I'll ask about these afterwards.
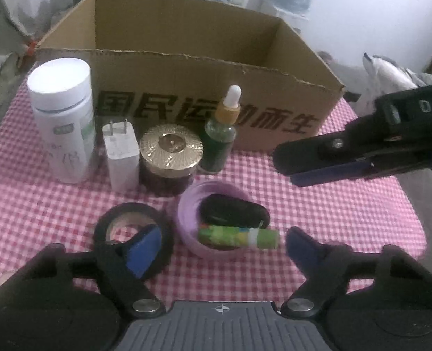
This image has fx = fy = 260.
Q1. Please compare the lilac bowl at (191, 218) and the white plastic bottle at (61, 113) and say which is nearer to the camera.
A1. The white plastic bottle.

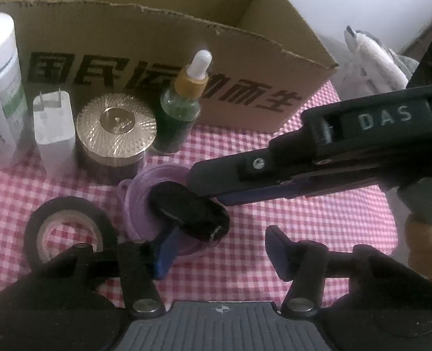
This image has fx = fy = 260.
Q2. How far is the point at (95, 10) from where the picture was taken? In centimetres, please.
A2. About 11.7 centimeters.

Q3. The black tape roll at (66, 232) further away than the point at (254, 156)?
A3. Yes

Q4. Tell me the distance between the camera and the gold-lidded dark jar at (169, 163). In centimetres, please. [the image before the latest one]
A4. Estimated at 21.3 centimeters.

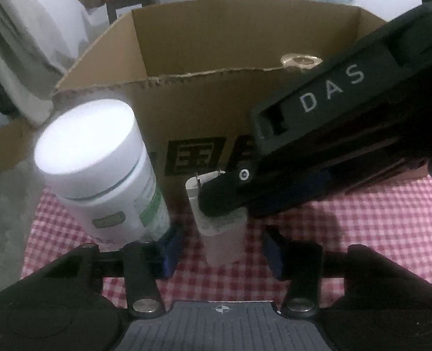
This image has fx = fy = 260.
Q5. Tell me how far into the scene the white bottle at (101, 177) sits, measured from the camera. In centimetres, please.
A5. The depth is 9.5 centimeters.

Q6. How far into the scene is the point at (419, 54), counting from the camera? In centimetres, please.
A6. That's 4.2 centimeters.

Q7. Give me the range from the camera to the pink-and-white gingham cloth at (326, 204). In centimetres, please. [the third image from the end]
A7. Approximately 28.5 centimeters.

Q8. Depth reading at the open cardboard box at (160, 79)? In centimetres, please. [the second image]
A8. It's 18.3 centimeters away.

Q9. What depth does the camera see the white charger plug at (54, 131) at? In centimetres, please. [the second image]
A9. It's roughly 14.0 centimeters from the lens.

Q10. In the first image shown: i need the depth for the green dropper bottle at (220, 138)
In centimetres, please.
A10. The depth is 23.3 centimeters.

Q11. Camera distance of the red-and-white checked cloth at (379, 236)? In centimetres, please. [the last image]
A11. It's roughly 17.0 centimeters from the lens.

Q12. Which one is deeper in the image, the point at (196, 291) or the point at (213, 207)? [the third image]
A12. The point at (196, 291) sits farther back.

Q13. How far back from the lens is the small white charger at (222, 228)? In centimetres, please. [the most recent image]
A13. The small white charger at (222, 228) sits about 13.3 centimeters away.

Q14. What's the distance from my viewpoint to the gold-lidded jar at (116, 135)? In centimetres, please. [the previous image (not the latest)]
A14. 16.1 centimeters, roughly.

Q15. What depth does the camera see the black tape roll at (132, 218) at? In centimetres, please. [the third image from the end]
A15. 20.9 centimeters, roughly.

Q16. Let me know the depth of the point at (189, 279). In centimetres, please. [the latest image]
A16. 16.3 centimeters or so.

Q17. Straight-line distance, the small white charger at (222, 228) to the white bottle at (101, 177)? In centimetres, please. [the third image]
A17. Around 6.7 centimeters, point to point.

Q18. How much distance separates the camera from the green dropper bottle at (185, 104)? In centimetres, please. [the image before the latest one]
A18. Approximately 17.4 centimeters.

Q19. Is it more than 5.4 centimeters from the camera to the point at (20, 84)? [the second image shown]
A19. Yes

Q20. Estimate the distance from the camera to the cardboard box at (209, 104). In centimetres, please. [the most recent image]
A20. Roughly 13.0 centimeters.

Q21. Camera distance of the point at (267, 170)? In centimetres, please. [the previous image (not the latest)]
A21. The depth is 11.2 centimeters.

